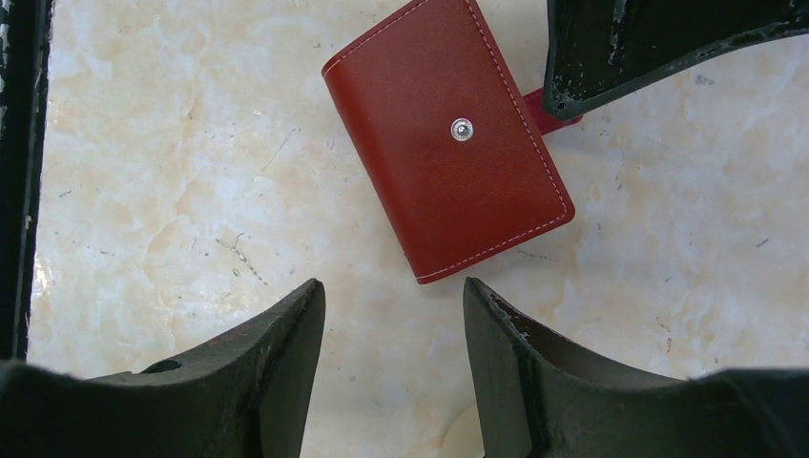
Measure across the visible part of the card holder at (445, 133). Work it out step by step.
Physical span ≈ 7.0 cm
Edges: (367, 169), (521, 97)
Span in the image = √((521 − 367)² + (169 − 97)²) = 170 px
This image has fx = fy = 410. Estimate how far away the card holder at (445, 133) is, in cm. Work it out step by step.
Distance from the camera = focal length × physical span / span in the image = 410 × 7.0 / 170 = 16.9 cm
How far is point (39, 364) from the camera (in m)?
0.197
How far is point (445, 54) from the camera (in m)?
0.158
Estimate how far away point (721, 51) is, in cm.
10.0
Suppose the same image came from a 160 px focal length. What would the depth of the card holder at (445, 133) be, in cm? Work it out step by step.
Distance from the camera = focal length × physical span / span in the image = 160 × 7.0 / 170 = 6.6 cm
